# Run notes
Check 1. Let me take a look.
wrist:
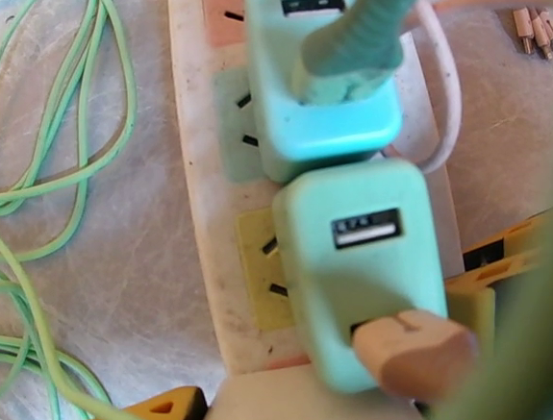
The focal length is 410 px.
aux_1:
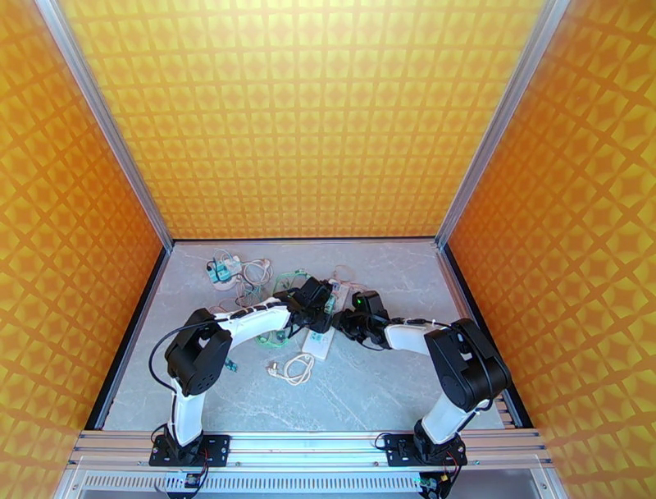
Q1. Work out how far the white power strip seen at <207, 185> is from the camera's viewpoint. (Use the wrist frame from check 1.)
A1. Approx. 11.2cm.

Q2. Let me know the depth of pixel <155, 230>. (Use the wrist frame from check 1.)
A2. Approx. 14.0cm.

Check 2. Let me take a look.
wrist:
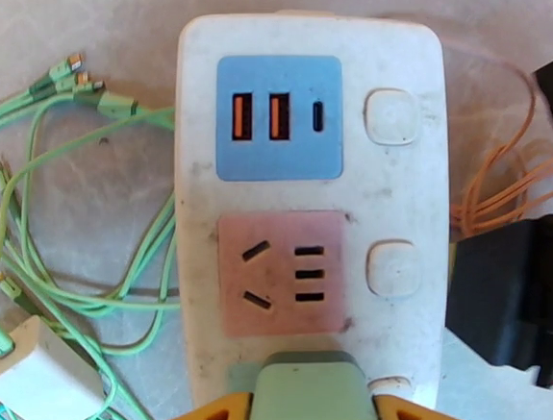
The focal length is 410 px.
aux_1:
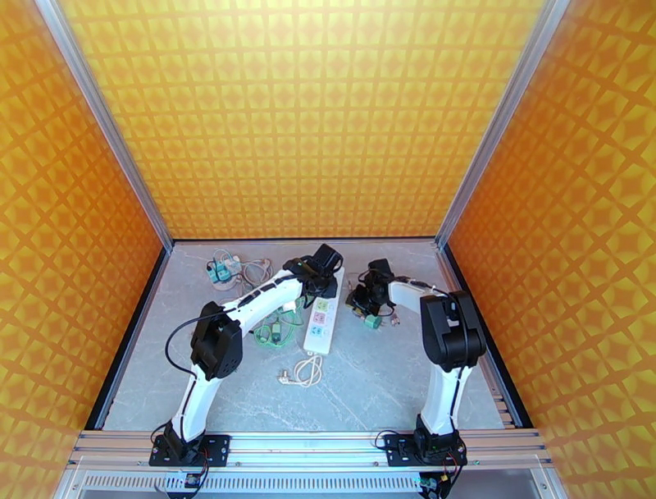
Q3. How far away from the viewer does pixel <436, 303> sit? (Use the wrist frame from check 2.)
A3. Approx. 11.2cm.

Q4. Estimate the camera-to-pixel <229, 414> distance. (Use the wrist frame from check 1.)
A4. Approx. 7.6cm.

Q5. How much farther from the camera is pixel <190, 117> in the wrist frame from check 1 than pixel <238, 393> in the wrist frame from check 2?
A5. 2.5cm.

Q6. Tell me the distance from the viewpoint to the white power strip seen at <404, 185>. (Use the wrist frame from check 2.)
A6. Approx. 10.9cm.

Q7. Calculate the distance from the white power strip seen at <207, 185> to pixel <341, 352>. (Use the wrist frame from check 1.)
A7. Approx. 6.4cm.

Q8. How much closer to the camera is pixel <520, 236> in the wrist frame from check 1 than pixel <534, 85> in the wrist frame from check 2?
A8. 12.2cm.

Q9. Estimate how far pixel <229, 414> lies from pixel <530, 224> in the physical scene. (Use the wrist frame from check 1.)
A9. Approx. 11.4cm.

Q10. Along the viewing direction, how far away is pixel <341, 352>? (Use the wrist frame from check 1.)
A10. Approx. 6.3cm.

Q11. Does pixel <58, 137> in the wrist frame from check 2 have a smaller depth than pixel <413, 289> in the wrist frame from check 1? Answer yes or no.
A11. No.

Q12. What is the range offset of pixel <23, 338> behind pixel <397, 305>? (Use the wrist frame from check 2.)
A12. Approx. 4.3cm.

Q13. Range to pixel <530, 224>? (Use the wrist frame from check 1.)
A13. Approx. 12.0cm.

